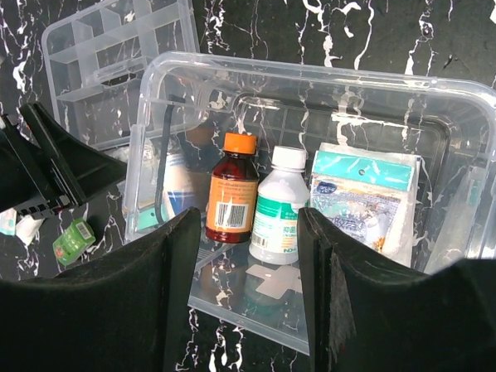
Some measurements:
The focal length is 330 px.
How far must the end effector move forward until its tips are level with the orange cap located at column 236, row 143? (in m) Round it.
About 0.12 m.
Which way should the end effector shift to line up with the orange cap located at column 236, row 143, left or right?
From what I can see, left.
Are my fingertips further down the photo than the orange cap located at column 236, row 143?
Yes.
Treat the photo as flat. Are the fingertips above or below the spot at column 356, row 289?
In the photo, the fingertips are above the spot at column 356, row 289.
